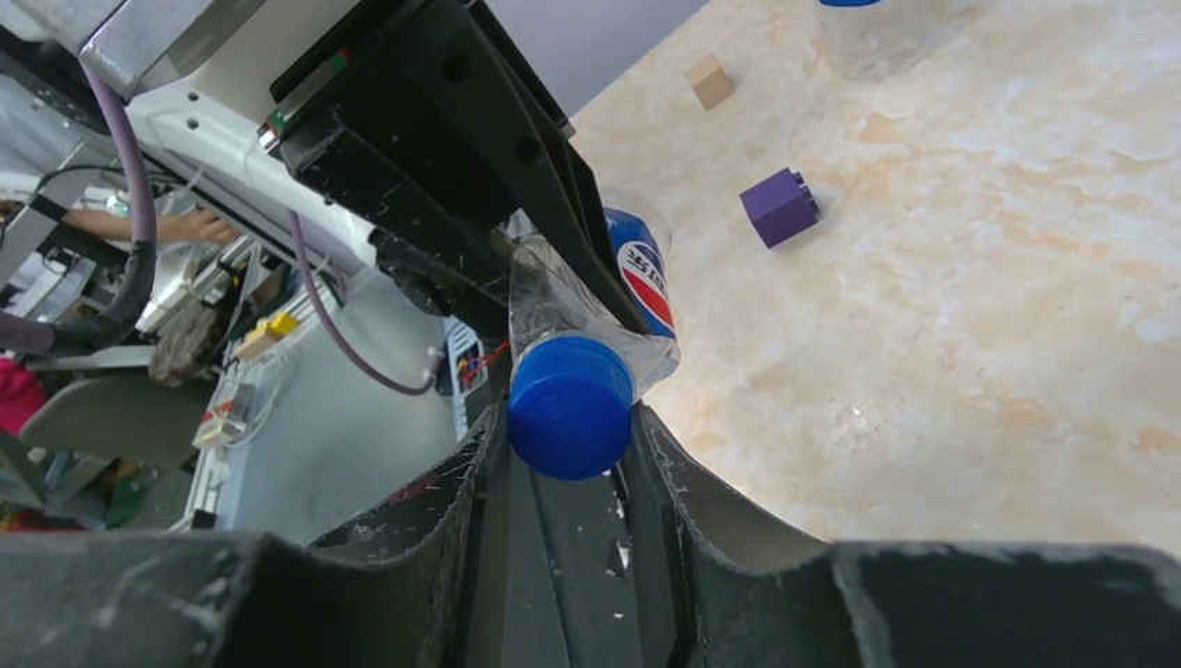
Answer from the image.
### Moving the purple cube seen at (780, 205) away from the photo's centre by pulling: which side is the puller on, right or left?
Right.

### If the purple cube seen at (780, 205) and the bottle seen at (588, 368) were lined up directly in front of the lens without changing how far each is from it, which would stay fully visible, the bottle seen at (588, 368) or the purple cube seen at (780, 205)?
The bottle.

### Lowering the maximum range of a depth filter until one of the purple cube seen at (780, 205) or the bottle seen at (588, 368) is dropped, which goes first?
The purple cube.

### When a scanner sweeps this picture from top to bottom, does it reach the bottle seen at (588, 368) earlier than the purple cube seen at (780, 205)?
No.

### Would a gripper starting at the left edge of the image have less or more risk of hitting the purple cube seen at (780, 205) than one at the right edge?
Less.

